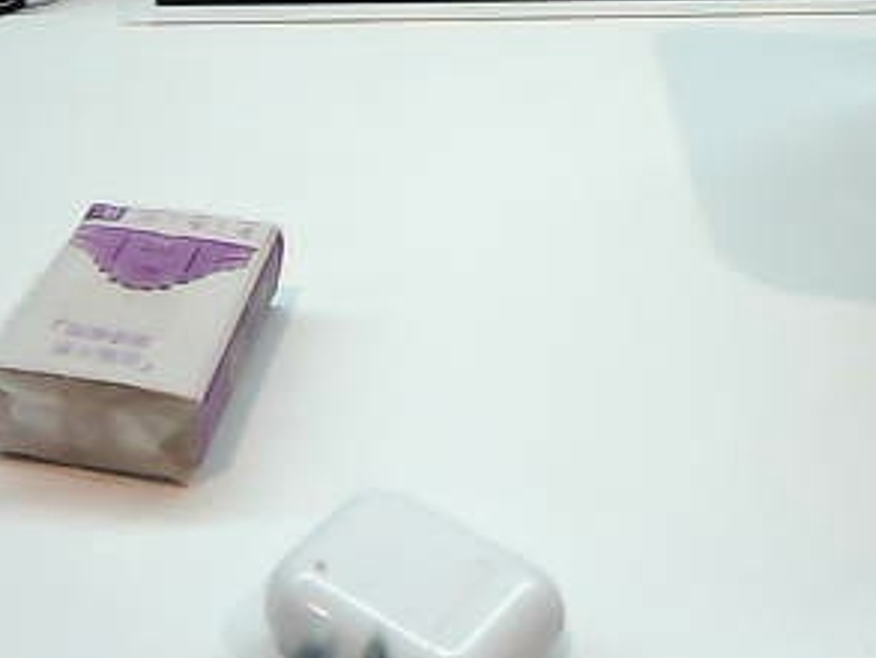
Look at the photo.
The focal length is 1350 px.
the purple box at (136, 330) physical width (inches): 2.3
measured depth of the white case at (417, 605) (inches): 10.7
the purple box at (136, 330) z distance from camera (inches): 13.0
